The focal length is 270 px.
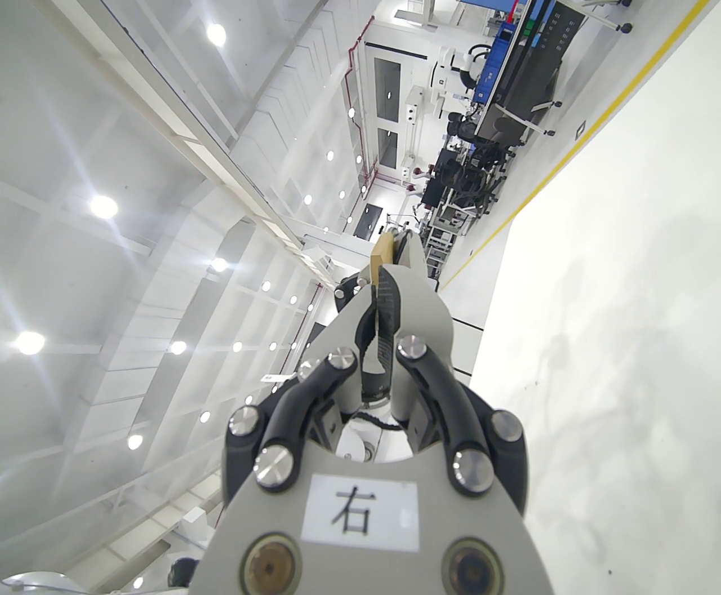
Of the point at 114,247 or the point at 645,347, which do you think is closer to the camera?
the point at 645,347

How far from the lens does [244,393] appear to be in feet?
18.541

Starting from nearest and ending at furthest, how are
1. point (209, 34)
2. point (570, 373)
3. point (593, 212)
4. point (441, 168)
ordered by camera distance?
point (570, 373) < point (593, 212) < point (209, 34) < point (441, 168)

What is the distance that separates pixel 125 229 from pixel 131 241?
148 mm

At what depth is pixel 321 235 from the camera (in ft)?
19.016

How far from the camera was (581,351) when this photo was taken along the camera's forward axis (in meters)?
0.249

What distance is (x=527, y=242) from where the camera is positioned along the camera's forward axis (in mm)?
468

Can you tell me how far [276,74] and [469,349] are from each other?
4898 mm

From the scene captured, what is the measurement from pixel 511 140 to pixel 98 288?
5.246m

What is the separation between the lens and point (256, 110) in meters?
4.015

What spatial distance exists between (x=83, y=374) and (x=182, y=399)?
1.624 m

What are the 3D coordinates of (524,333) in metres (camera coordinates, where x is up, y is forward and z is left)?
(-0.079, 0.372, -0.238)

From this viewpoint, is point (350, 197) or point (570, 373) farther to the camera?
point (350, 197)

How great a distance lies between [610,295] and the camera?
23.4cm

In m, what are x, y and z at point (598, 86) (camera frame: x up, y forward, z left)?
(1.399, 1.810, -1.783)

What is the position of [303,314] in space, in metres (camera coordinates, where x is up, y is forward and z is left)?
(-0.923, 6.959, 1.368)

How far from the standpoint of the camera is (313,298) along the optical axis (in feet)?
23.948

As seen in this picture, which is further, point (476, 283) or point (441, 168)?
point (441, 168)

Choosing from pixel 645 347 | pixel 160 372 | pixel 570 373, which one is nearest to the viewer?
pixel 645 347

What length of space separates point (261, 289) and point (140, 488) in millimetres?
3658

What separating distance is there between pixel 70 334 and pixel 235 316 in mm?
2373

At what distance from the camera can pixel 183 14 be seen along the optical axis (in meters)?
2.737

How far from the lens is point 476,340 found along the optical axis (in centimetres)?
192.7
